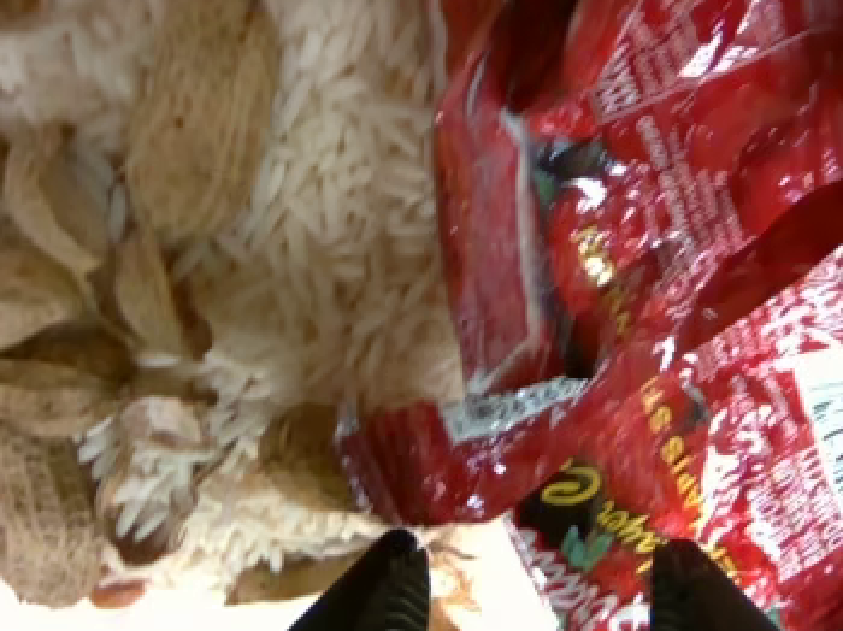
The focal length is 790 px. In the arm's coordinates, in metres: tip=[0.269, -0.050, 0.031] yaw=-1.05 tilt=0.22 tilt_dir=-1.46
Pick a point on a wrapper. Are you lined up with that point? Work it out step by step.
Wrapper: at (718, 374)
Spot straight below the gripper: (533, 570)
Gap right in the image ≈ 0.022 m
Gap up in the image ≈ 0.026 m
Image right, in the arm's axes = (cos(yaw), sin(yaw)) = (cos(-1.05), sin(-1.05)) = (0.498, -0.867)
Image up, in the arm's axes = (-sin(yaw), cos(yaw)) = (0.867, 0.498)
Move = gap right × image right + gap up × image up = 0.022 × (0.498, -0.867) + 0.026 × (0.867, 0.498) = (0.033, -0.006) m
New position = tip + move = (0.269, -0.050) + (0.033, -0.006) = (0.302, -0.056) m
Distance to move = √(0.033² + (-0.006)²) = 0.034 m
Lined up (within 0.02 m)? 0.034 ≥ 0.02, so no
